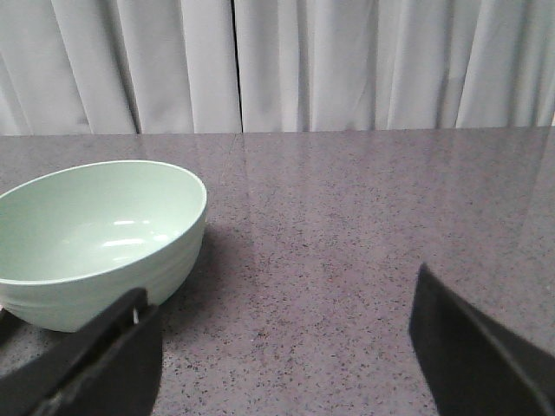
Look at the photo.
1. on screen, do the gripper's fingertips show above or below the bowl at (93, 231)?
below
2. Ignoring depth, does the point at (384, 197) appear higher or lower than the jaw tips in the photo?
higher
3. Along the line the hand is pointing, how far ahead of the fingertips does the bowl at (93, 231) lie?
31.8cm
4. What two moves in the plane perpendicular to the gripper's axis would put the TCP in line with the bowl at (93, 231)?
left 20.0cm / down 12.4cm
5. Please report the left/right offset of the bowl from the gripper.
left 20.0cm
